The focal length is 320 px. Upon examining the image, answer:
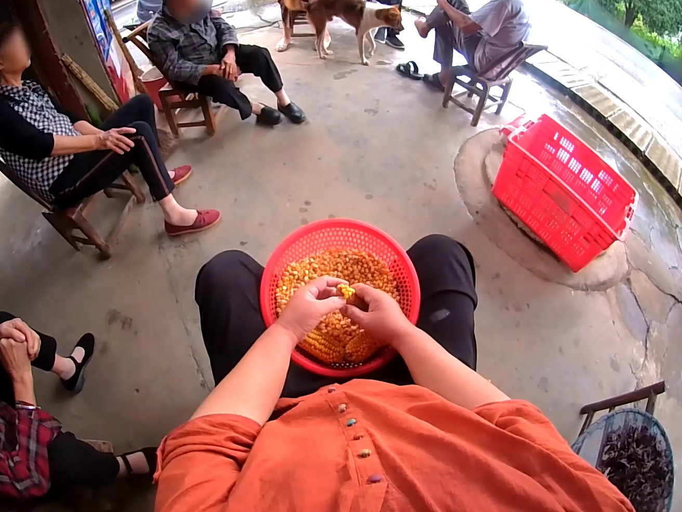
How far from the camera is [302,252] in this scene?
67.8 centimetres

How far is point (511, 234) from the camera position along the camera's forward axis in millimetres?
1299

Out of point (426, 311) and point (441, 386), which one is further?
point (426, 311)

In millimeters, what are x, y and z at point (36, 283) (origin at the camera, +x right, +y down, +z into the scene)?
(-1510, 166, 1049)

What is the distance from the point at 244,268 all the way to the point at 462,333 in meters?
0.430

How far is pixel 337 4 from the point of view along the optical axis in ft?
5.989

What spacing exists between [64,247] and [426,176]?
1832 millimetres

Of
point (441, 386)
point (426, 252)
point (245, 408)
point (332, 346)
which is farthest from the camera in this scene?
point (426, 252)

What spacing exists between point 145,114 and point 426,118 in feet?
4.963

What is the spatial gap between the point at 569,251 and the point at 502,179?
44.3 cm

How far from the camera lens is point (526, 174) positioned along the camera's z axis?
43.85 inches

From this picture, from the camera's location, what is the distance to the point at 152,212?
4.225 feet

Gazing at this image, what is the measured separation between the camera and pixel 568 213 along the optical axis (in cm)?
104.3

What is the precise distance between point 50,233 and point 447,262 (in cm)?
187.0

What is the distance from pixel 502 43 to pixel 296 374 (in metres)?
1.919

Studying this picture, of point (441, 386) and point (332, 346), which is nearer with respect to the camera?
point (441, 386)

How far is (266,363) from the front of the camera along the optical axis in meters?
0.455

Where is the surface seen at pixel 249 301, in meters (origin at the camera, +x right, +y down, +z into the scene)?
(-0.164, 0.082, 0.559)

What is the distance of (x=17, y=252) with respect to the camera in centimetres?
114.4

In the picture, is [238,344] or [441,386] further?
[238,344]

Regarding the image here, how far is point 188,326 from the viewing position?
1001 mm

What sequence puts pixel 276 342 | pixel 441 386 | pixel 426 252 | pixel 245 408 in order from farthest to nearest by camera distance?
pixel 426 252 > pixel 276 342 > pixel 441 386 > pixel 245 408

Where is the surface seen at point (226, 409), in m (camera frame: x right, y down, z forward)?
(-0.146, 0.204, 0.369)
